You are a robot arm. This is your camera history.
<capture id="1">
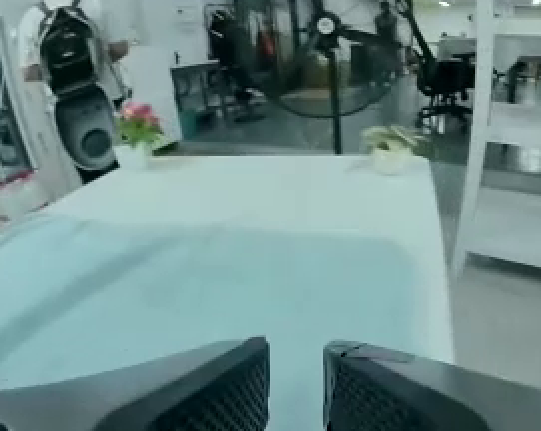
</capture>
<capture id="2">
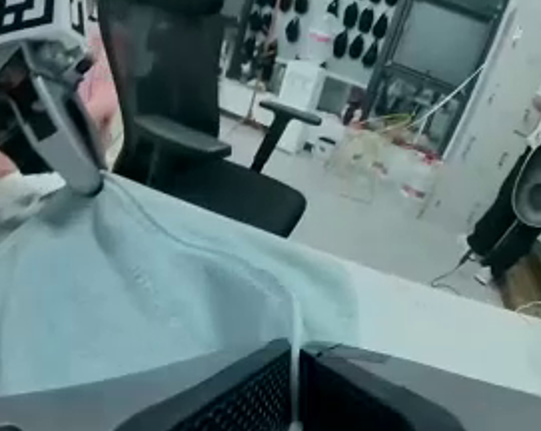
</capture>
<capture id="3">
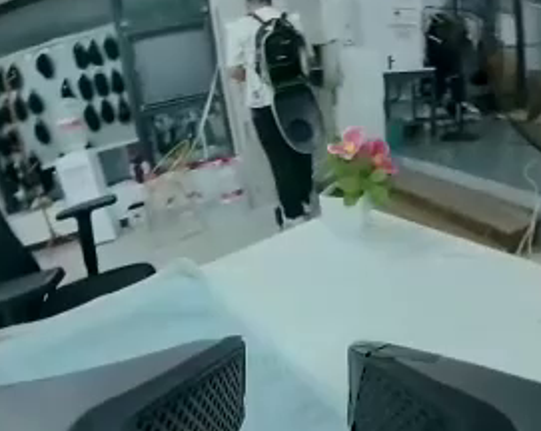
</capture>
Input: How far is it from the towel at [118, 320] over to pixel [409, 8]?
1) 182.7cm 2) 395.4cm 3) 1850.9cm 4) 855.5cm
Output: 2
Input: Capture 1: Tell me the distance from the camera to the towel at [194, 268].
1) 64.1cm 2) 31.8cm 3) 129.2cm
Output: 2
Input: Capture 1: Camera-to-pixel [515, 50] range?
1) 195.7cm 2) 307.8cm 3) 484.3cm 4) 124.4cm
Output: 4
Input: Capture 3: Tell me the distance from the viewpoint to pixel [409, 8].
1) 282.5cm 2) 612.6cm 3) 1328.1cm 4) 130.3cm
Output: 1
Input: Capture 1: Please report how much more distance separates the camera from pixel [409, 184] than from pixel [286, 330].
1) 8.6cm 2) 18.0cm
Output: 2
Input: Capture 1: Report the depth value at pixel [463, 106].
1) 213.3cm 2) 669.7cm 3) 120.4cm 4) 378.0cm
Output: 1
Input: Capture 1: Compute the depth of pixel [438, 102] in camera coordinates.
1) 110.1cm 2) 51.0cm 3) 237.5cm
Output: 3
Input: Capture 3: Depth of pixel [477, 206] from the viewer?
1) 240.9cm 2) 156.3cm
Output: 2
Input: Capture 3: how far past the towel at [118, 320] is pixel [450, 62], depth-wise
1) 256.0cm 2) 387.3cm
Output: 1
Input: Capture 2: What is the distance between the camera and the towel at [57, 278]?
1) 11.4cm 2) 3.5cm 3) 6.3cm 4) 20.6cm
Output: 4
